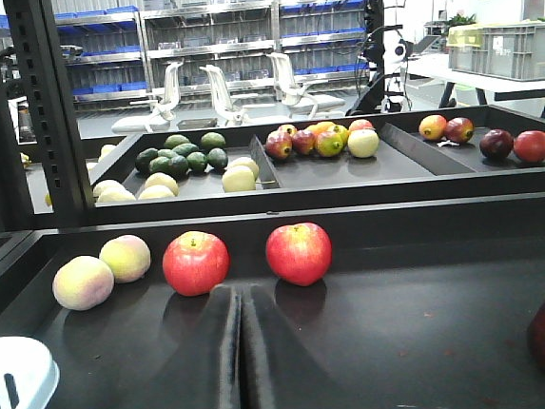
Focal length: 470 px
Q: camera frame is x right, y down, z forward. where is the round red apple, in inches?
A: (-2.2, 3.0, 26.4)
